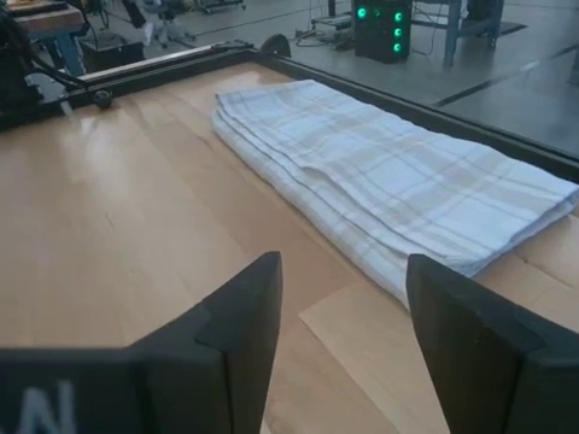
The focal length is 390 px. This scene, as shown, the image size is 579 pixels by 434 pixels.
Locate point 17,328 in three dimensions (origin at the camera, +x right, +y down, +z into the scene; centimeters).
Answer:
(-17.7, 7.3, 26.0)

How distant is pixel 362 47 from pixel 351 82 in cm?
341.1

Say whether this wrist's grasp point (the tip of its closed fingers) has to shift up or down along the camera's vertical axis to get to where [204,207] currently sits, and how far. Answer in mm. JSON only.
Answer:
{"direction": "up", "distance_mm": 26}

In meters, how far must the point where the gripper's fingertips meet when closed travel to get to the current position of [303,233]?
0.194

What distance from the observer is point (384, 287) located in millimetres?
242

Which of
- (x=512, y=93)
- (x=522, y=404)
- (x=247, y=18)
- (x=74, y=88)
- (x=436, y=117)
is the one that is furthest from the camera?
(x=247, y=18)

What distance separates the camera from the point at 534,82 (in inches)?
111.55

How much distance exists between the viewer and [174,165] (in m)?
0.420

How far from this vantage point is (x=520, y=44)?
3561 mm

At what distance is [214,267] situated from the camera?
284mm

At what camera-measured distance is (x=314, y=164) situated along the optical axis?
1.115 feet

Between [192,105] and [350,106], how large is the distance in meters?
0.243

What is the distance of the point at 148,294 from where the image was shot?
270 mm

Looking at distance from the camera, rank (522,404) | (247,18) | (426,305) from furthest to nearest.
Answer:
1. (247,18)
2. (426,305)
3. (522,404)

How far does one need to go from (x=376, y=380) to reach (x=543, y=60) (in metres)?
3.903

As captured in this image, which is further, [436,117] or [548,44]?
[548,44]

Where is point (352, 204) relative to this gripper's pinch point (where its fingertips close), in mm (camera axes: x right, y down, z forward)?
(33, -28, 183)

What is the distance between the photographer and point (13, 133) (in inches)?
21.54

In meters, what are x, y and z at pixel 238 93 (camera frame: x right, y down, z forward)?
(-0.061, -0.149, 0.471)

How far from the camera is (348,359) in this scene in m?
0.211

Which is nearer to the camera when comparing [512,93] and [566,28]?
[512,93]

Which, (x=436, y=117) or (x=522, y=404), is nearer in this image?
(x=522, y=404)

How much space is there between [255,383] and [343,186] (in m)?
0.233

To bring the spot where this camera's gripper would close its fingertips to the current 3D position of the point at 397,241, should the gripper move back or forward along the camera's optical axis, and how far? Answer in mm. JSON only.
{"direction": "forward", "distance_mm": 142}

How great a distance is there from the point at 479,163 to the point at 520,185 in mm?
41

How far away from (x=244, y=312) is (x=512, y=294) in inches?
8.39

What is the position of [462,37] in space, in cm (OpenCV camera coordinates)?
(175.0, -180.8, 384.5)
